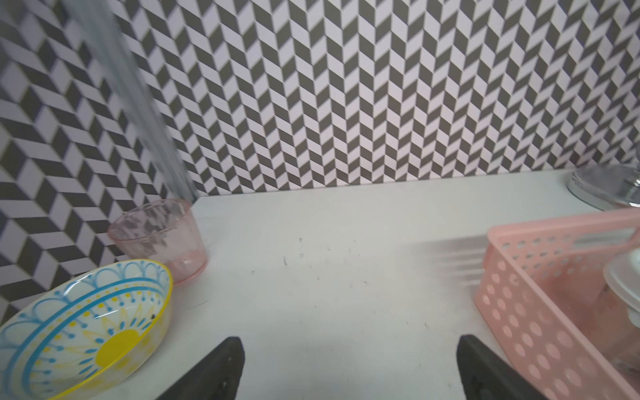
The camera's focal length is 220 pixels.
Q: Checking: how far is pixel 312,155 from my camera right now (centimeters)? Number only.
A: 43.5
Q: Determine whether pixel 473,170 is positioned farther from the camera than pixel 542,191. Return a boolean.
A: True
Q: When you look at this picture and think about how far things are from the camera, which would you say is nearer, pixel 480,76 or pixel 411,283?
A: pixel 411,283
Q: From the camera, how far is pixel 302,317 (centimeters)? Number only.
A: 22.7
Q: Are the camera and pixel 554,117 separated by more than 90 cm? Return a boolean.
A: False
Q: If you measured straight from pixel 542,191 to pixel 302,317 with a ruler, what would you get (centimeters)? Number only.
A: 44.3
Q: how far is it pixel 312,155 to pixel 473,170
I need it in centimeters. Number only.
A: 33.0
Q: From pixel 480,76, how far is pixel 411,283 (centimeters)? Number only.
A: 35.1
